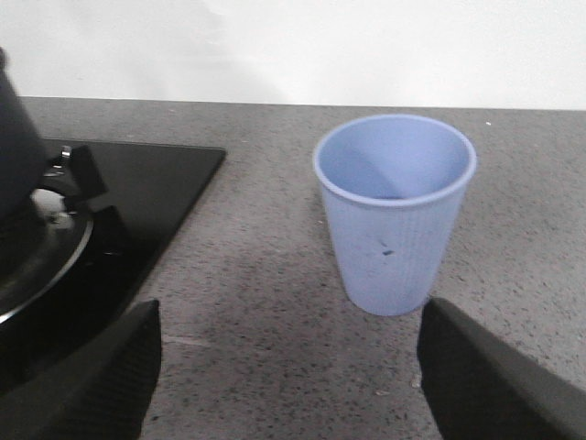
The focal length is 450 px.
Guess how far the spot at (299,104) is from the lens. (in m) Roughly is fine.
Depth: 0.51 m.
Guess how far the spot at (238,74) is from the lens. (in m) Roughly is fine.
Depth: 0.51 m.
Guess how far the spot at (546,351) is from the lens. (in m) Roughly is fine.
Depth: 0.26 m.
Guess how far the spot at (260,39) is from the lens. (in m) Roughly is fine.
Depth: 0.47 m.
